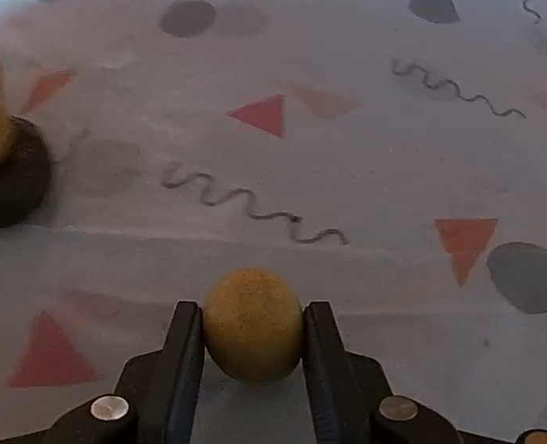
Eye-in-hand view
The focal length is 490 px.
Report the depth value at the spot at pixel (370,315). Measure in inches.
5.6 inches.

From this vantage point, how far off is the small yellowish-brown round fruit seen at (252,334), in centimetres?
11.1 centimetres.

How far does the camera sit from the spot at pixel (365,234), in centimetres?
16.0 centimetres.

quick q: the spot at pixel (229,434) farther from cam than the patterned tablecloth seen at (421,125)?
No.

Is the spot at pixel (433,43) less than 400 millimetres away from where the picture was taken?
Yes.

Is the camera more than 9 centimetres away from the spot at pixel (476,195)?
Yes.

